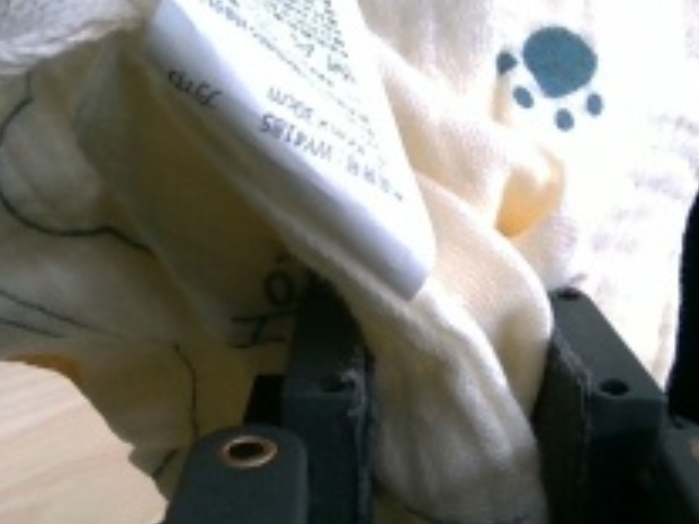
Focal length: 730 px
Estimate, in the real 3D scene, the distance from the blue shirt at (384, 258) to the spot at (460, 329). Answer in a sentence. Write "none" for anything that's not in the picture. none
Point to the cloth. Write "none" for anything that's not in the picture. (454, 393)
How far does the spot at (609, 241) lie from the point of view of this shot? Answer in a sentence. I'd say 4.4 inches.
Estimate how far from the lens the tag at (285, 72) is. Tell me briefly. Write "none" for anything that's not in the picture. Roughly 3.3 inches from the viewpoint.
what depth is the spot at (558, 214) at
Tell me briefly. Estimated at 4.0 inches.
